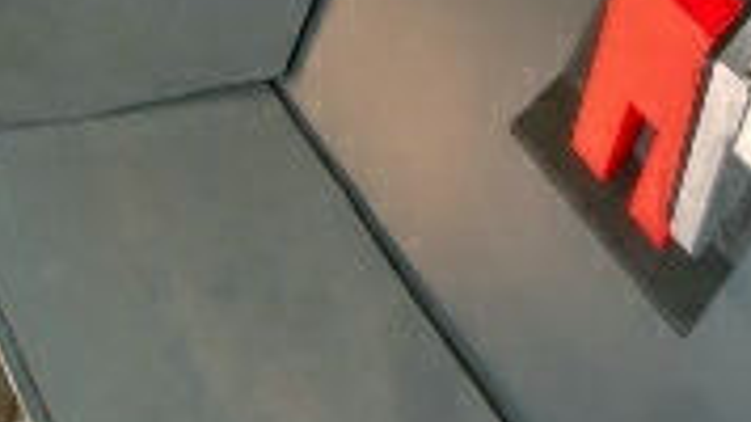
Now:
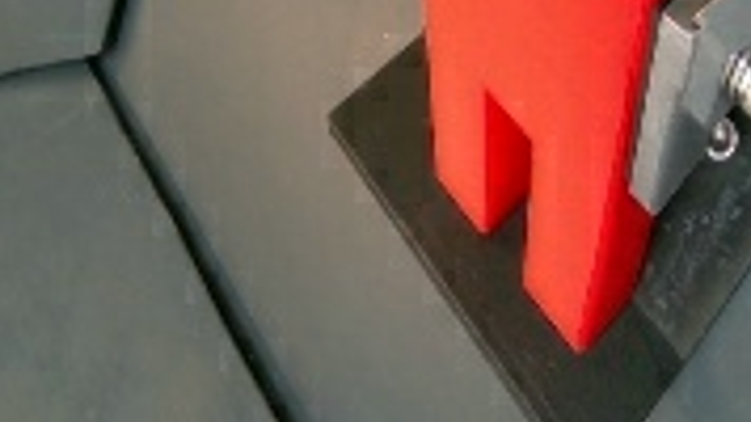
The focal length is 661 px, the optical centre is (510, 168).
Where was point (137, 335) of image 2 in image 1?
[331, 277]
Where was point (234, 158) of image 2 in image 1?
[400, 152]
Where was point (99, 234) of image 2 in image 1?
[294, 207]
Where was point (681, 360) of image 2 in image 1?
[732, 264]
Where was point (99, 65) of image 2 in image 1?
[276, 85]
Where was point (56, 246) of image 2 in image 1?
[263, 215]
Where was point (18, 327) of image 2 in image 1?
[244, 271]
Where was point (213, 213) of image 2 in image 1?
[379, 191]
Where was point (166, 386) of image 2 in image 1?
[357, 311]
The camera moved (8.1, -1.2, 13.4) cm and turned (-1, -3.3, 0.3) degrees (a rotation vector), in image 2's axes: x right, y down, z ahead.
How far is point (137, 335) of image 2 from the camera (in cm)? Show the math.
In image 1: (331, 277)
Lens distortion: small, but non-square pixels can throw off triangulation
Depth by eye ≈ 30.1 cm
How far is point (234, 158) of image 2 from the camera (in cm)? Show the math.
In image 1: (400, 152)
Lens distortion: small
With the camera's turn undone = (400, 152) rotated by (1, 3.3, -0.3) degrees = (439, 141)
Parallax in x = 439 − 234 = 205 px
Pixels from centre = 439 − 510 = -71 px
Depth = (focal length × move right − pixels from centre × move ahead) / parallax = (661 × 8.1 − (-71) × 13.4) / 205 = (5354.1 − (-951.4)) / 205 = 6305.5 / 205 = 30.8 cm
